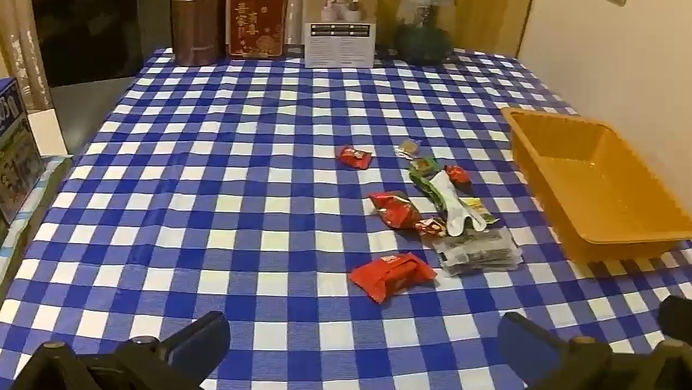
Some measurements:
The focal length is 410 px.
Q: In photo terms, if a rope tied to the orange tray at (605, 203) is pulled rightwards, does the orange tray at (605, 203) move away from the centre or toward the centre?
Options: away from the centre | toward the centre
A: away from the centre
Q: Would turning the camera right swing it away from or toward the orange tray at (605, 203)?
Options: toward | away from
A: toward
